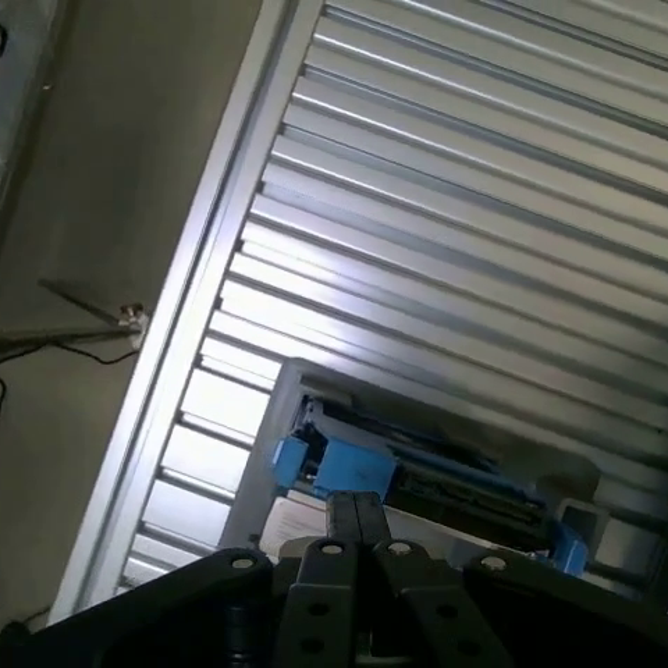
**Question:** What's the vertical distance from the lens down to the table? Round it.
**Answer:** ~36 centimeters

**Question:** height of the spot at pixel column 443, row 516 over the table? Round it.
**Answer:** ~15 centimeters

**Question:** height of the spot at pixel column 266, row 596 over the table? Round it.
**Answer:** ~26 centimeters

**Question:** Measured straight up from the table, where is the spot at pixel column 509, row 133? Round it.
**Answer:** ~0 centimeters

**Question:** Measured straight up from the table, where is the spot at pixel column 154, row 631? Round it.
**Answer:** ~27 centimeters

